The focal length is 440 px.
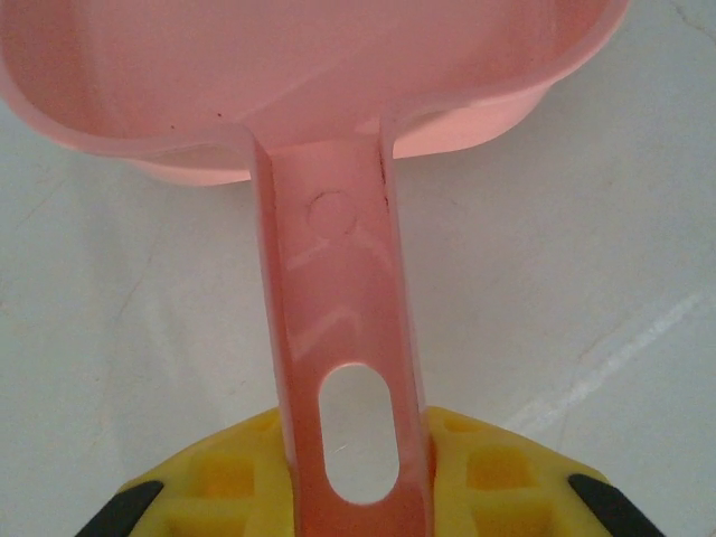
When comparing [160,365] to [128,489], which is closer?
[128,489]

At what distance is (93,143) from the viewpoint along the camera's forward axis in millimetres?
83

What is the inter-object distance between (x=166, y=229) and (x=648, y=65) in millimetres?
163

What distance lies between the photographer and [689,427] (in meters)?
0.14

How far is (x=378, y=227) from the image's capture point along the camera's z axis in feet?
0.27

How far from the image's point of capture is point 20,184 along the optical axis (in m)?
0.15

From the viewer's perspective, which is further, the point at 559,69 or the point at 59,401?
the point at 59,401

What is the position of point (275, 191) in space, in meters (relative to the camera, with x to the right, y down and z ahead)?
(-0.016, -0.015, 0.085)

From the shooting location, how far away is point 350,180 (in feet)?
0.28

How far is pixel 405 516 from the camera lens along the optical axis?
0.243ft

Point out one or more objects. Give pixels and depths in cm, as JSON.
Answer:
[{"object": "dustpan", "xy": [336, 67], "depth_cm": 12.5}]

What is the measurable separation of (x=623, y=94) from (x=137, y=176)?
0.525 feet

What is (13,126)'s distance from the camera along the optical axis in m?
0.15

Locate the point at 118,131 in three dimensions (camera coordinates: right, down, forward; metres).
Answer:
(-0.066, -0.038, 0.120)

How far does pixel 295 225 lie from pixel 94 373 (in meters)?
0.11

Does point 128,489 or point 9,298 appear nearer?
point 128,489

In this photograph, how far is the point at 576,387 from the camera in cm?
13.8

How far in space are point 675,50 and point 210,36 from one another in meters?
0.14
